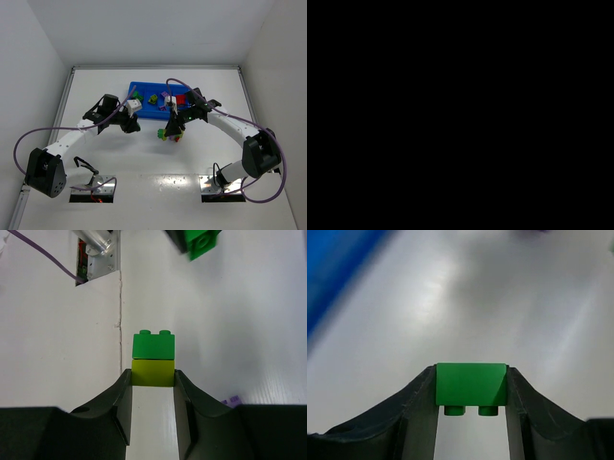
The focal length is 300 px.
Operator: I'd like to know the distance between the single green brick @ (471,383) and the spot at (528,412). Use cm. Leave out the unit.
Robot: 5.0
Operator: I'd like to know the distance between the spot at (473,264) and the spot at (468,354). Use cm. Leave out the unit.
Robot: 9.0
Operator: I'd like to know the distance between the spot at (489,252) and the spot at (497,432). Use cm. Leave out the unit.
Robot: 17.9
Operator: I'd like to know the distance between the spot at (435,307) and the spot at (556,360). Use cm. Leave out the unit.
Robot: 13.4
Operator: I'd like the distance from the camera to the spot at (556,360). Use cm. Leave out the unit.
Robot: 29.7
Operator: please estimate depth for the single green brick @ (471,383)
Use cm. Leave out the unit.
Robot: 13.4
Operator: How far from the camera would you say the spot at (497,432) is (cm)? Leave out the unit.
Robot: 28.6
